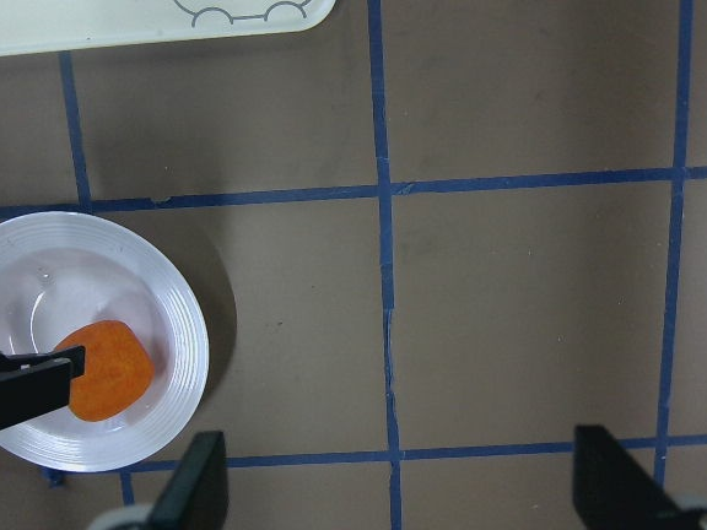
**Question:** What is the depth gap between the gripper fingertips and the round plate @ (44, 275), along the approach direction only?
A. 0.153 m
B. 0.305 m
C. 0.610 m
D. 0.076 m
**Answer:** B.

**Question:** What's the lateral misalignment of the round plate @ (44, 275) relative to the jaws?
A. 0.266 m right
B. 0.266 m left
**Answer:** B.

